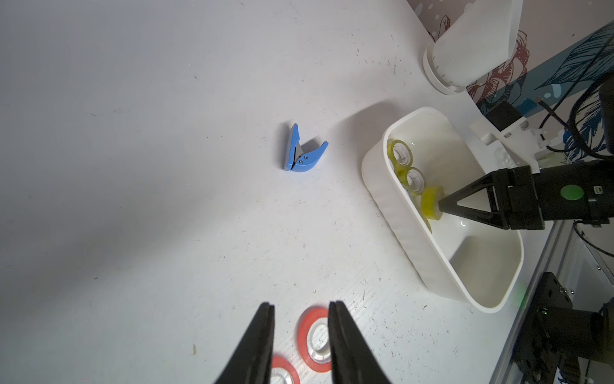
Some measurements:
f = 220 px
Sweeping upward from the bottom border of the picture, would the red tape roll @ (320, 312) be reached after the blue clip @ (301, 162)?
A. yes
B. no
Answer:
B
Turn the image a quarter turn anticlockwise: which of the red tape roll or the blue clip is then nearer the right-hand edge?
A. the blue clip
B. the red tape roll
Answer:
B
